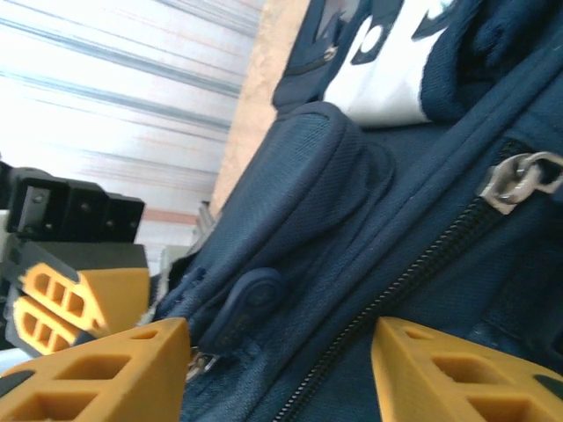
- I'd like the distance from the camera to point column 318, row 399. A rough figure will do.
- 95 millimeters
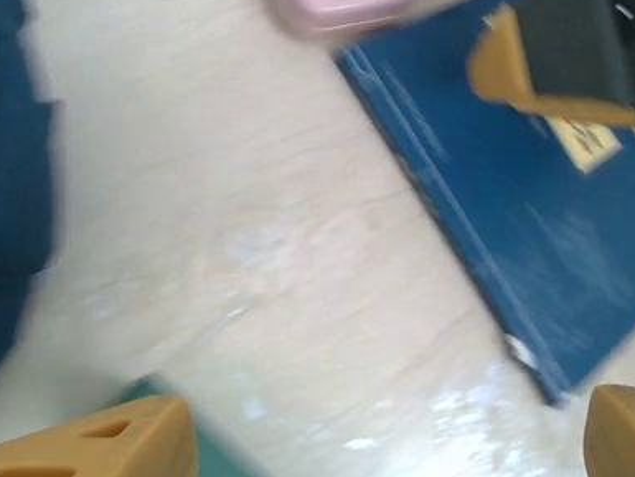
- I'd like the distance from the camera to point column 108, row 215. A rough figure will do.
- 242 millimeters
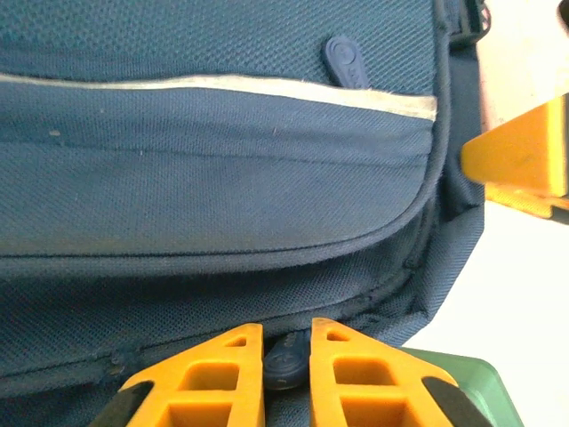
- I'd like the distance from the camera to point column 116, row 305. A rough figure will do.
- 92 millimeters
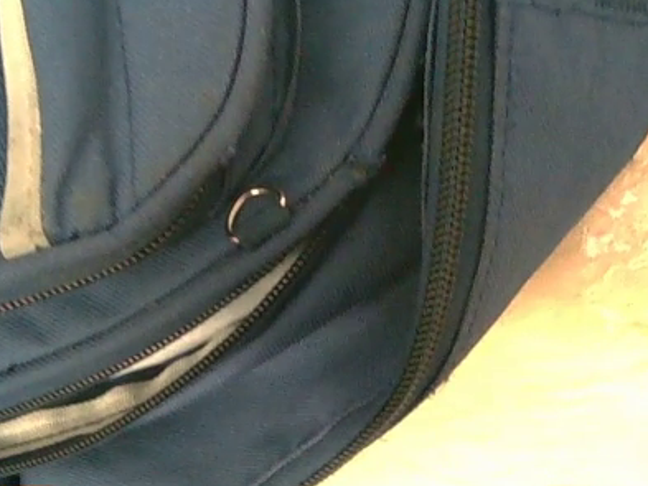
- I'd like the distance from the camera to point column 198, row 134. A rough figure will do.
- 105 millimeters
